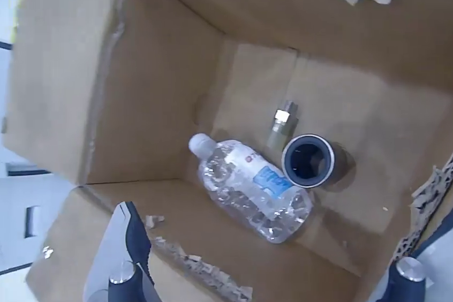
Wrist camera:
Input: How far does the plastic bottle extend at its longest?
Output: approximately 7.1 inches
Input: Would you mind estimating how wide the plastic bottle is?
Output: approximately 3.1 inches
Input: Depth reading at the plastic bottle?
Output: approximately 12.5 inches
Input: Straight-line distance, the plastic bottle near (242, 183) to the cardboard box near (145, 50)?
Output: approximately 7.3 inches
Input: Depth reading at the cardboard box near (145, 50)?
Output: approximately 10.8 inches
